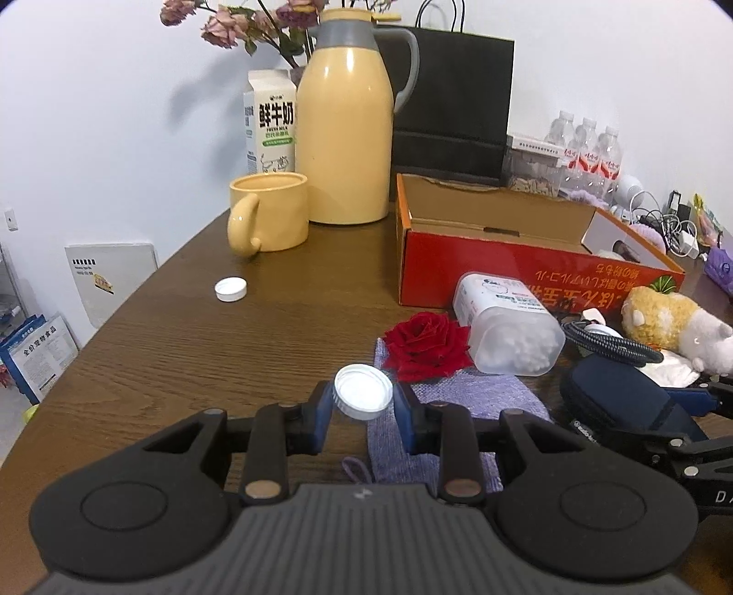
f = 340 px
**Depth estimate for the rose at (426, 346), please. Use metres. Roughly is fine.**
It's about 0.21 metres away.

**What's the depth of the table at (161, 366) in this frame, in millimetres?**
Approximately 223 millimetres.

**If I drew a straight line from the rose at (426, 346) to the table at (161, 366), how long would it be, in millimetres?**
About 194 millimetres apart.

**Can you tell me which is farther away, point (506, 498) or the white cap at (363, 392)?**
Looks like the white cap at (363, 392).

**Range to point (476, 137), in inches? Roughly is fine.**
About 20 inches from the camera.

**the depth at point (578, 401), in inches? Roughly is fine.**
Its depth is about 7 inches.

